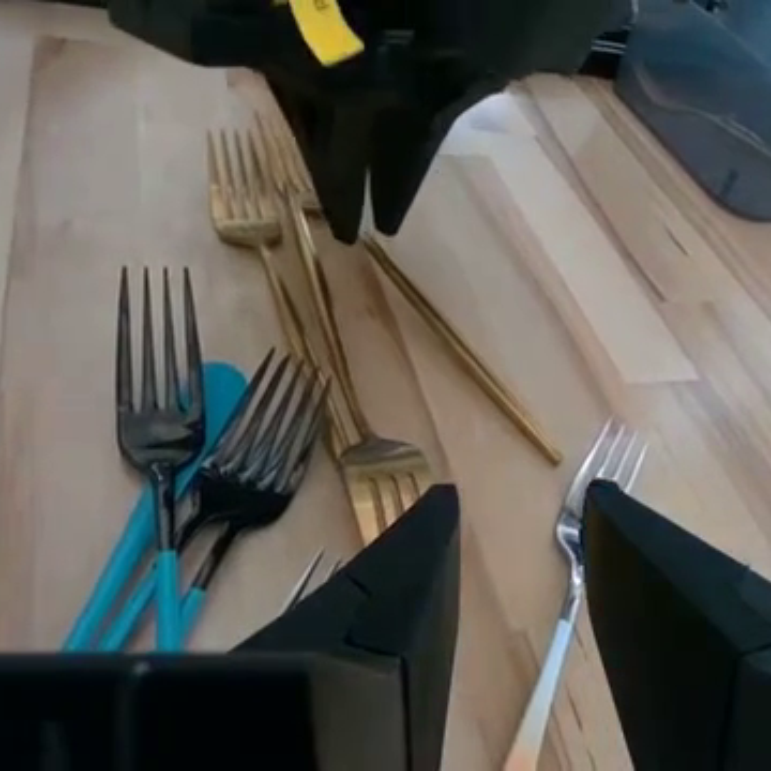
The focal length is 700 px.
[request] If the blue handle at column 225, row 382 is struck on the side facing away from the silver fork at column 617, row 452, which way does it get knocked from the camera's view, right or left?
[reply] right
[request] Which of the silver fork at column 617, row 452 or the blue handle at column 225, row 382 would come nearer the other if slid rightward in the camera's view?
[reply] the blue handle
